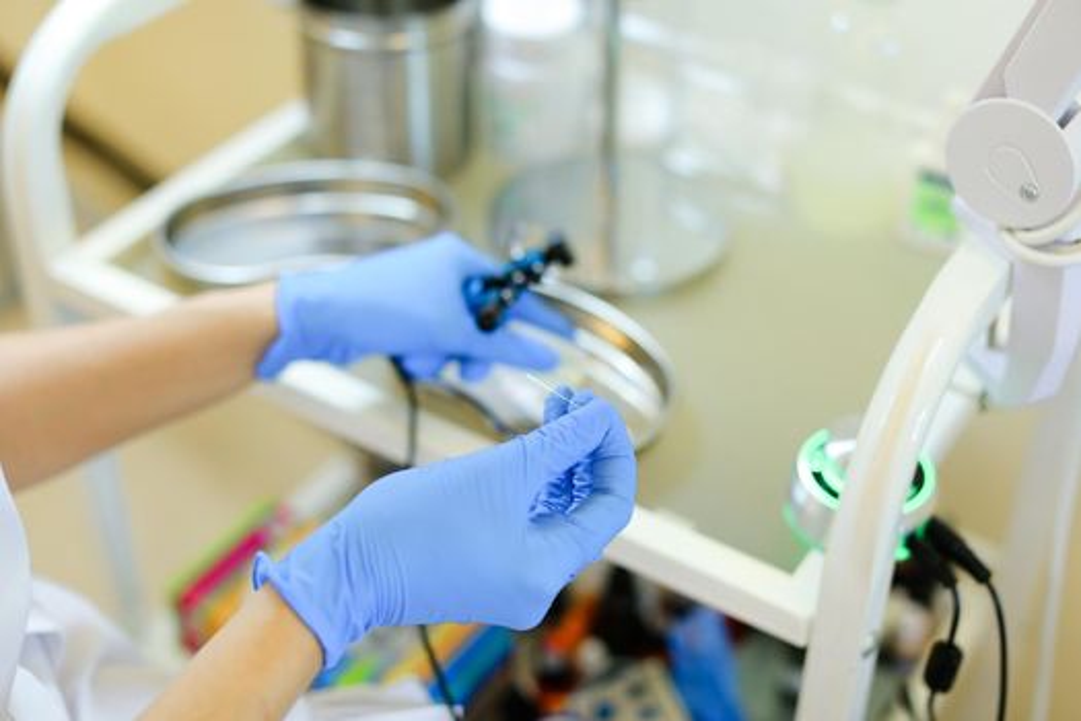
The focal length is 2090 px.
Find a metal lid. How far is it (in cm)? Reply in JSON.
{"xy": [301, 219], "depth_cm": 127.2}
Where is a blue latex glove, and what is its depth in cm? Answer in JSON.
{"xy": [464, 534], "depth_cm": 94.8}
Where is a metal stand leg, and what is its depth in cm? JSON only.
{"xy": [116, 538], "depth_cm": 135.1}
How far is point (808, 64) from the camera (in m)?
1.244
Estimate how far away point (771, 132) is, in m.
1.270
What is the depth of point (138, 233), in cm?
122.6
